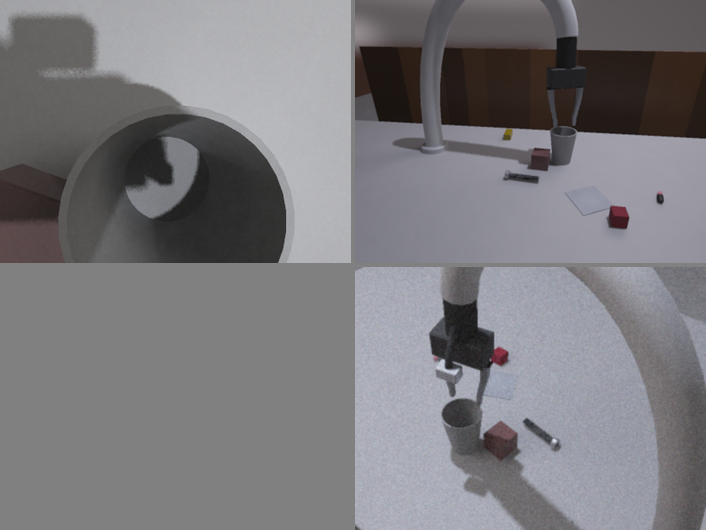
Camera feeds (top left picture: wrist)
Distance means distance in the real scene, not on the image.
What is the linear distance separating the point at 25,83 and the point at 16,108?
1.7 centimetres

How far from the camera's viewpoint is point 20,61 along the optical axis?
0.778ft

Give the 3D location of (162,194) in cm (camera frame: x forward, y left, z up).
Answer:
(24.1, 0.9, -4.0)

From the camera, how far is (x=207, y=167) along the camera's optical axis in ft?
0.794

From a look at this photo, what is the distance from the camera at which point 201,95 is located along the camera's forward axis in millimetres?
245

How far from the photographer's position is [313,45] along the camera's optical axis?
24.8cm

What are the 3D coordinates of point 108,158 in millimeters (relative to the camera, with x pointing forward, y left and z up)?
(169, 30, -12)

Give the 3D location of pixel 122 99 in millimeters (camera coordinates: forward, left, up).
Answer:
(242, 34, 21)

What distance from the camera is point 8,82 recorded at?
0.237m

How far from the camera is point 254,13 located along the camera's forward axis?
0.245 meters

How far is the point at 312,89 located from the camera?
249 mm

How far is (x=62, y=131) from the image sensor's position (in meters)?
0.240

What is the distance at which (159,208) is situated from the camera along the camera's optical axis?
24.1 cm
